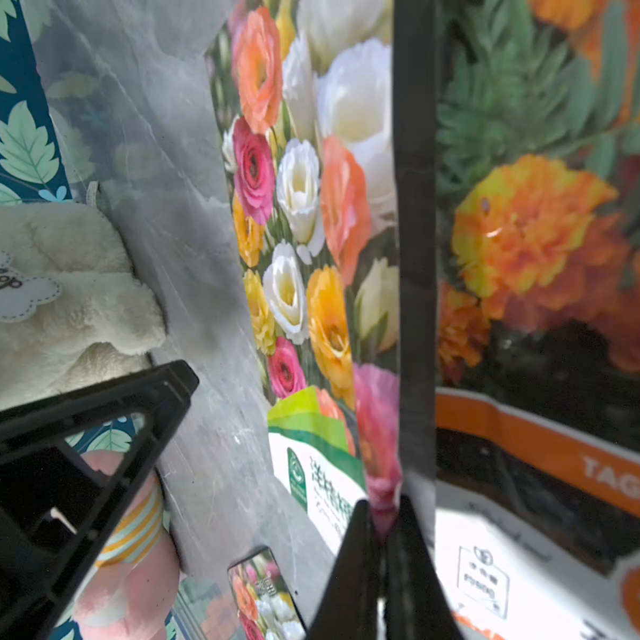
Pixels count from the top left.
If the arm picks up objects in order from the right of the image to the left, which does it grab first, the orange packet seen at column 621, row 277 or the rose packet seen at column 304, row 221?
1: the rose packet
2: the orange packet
2: the orange packet
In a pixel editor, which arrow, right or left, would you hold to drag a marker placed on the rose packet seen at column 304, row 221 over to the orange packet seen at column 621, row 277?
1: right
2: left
1: right
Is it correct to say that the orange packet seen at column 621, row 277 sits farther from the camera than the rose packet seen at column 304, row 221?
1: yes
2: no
2: no
